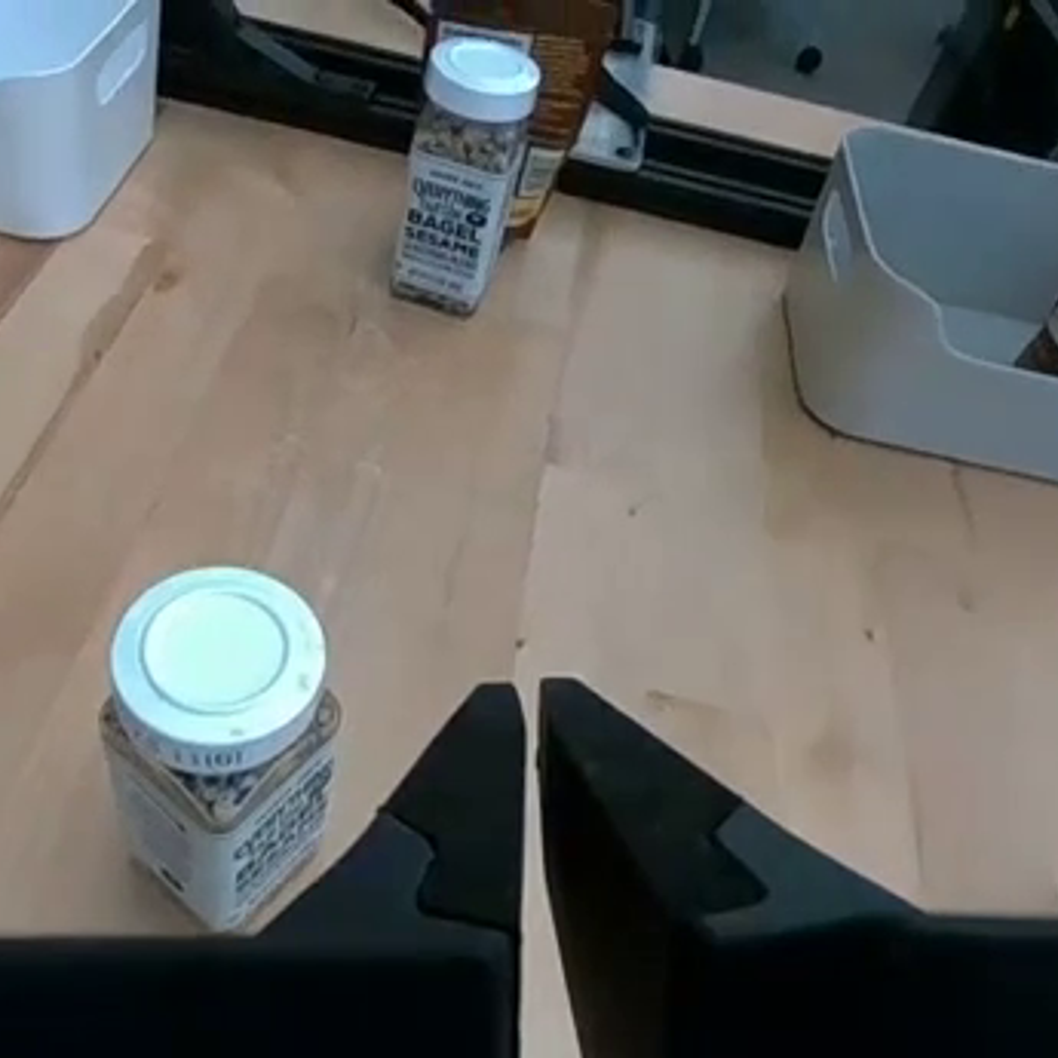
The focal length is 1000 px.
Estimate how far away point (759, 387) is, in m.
0.462
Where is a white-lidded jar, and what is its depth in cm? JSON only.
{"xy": [222, 716], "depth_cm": 19.8}
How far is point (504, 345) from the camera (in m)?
0.453
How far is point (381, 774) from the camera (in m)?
0.311
